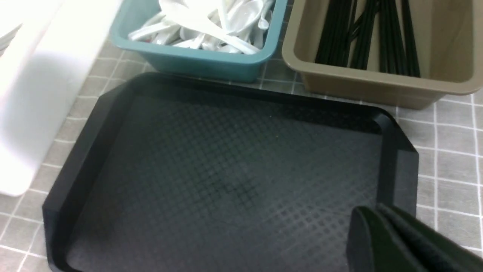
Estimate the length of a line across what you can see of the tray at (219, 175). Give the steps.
True span ≈ 44.5 cm
Edge pixels: (60, 172), (417, 172)
Span in the image = 417 − 60 = 357 px
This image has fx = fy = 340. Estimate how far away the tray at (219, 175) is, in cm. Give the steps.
Depth = focal length × true span / span in the image = 340 × 44.5 / 357 = 42.4 cm
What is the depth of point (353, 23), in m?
0.541
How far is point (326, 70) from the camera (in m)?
0.409
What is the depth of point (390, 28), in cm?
52.9
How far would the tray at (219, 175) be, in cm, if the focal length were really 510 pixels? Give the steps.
Depth = focal length × true span / span in the image = 510 × 44.5 / 357 = 63.6 cm
